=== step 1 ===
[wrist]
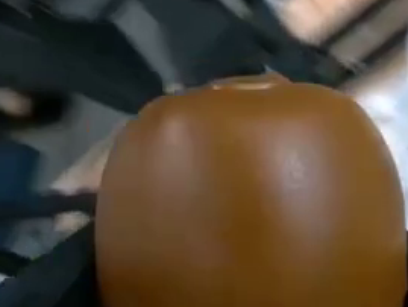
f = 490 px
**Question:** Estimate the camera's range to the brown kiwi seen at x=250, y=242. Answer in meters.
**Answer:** 0.063 m.

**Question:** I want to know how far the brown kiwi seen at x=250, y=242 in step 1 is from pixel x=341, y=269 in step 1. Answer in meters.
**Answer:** 0.013 m.

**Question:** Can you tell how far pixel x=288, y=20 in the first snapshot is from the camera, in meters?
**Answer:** 0.611 m.

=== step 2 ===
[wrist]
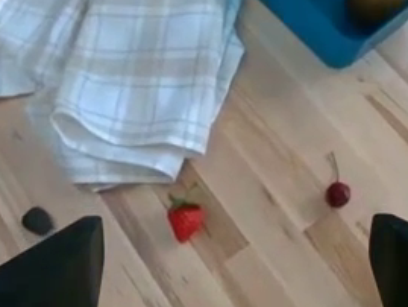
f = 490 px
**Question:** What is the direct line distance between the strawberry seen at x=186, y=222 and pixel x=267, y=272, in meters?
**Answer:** 0.086 m.

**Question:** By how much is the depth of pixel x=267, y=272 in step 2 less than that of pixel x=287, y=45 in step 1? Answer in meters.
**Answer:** 0.099 m.

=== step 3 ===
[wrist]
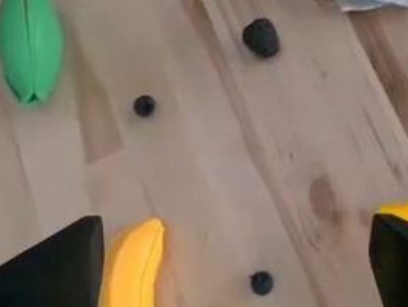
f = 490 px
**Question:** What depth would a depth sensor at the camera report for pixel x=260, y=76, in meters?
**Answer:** 0.350 m.

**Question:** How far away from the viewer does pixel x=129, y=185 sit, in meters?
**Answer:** 0.358 m.

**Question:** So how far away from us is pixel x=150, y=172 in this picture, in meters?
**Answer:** 0.356 m.

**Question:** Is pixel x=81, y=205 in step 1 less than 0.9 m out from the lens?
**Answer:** Yes.

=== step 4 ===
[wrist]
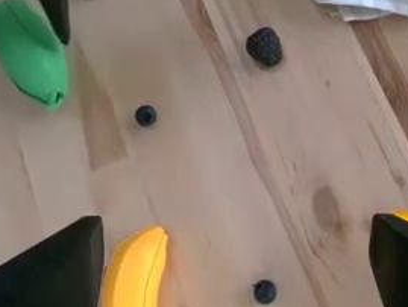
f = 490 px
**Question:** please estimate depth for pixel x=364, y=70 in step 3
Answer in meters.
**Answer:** 0.334 m.

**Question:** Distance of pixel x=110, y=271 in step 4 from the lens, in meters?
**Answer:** 0.322 m.

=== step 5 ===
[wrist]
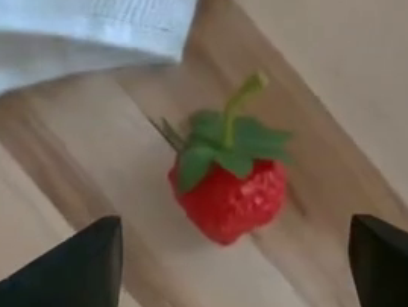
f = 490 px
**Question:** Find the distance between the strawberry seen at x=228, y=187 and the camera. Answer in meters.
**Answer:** 0.125 m.

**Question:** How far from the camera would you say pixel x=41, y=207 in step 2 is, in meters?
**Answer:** 0.465 m.

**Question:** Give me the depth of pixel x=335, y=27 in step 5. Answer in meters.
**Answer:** 0.144 m.

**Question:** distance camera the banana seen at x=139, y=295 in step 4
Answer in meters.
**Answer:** 0.314 m.

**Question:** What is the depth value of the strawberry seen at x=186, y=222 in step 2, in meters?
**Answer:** 0.427 m.

